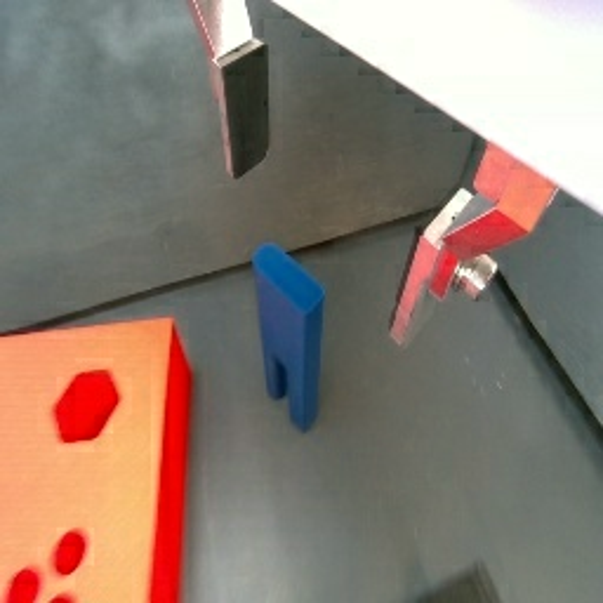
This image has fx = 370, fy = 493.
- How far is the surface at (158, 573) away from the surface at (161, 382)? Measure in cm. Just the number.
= 7.2
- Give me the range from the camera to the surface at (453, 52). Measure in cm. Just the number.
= 7.1
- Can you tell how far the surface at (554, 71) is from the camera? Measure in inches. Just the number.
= 2.4
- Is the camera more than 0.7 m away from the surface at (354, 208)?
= No
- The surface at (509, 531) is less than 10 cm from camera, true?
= No
